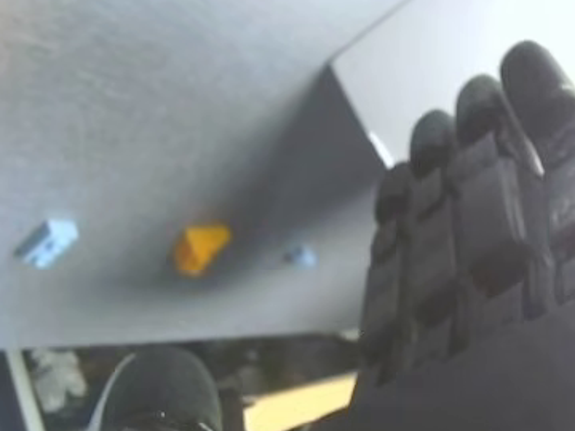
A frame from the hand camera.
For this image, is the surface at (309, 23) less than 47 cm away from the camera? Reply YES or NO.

YES

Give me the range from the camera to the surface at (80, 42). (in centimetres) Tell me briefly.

Roughly 23.7 cm from the viewpoint.

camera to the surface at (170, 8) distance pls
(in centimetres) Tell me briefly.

Estimated at 23.6 cm.

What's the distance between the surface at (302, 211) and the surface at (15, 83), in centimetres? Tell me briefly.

Roughly 23.2 cm.

